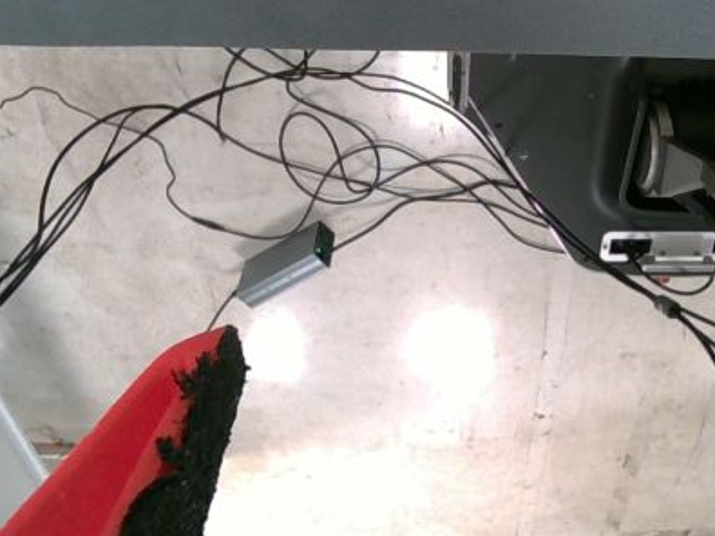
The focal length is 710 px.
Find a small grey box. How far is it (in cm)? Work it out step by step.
Location: (286, 268)
Edge pixels: (234, 292), (333, 236)
Size in pixels = sqrt((333 - 234)**2 + (292 - 236)**2) = 114 px
Actual size ~ 23.7 cm
Distance from the camera = focal length * actual size / size in pixels = 710 * 23.7 / 114 = 147.6 cm
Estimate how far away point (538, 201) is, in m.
0.957
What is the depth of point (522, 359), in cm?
173.1
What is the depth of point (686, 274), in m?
1.038
